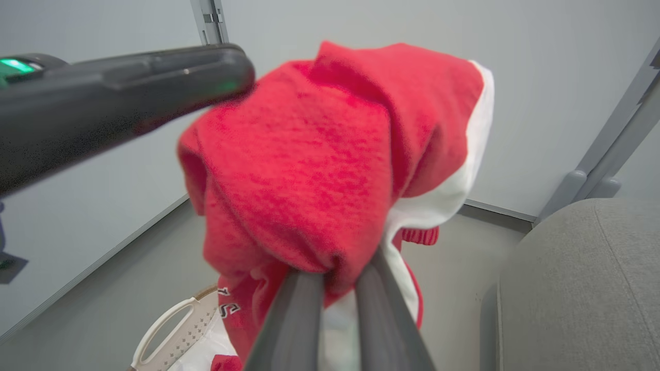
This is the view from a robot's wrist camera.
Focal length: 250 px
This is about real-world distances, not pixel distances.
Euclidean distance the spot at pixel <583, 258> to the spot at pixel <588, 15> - 46 cm
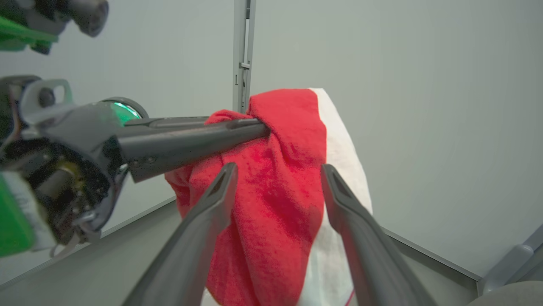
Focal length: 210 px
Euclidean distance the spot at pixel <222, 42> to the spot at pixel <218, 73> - 10 cm
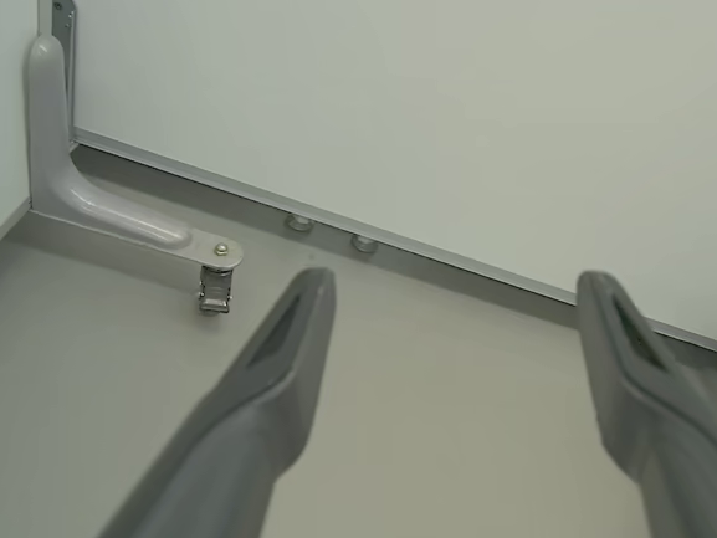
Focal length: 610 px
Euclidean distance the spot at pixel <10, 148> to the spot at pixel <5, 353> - 21 cm
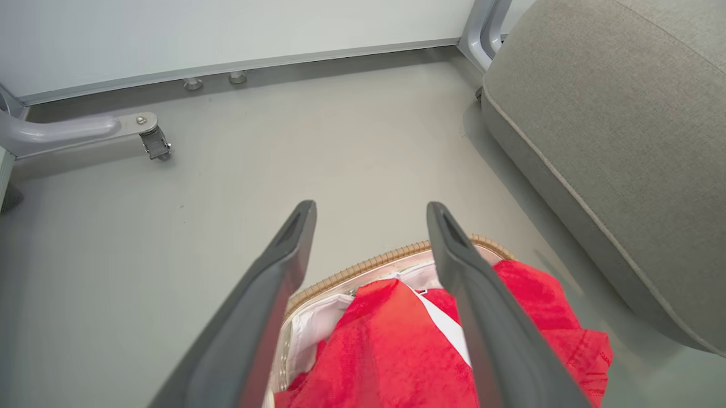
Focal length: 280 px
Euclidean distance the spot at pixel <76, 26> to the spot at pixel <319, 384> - 69 cm
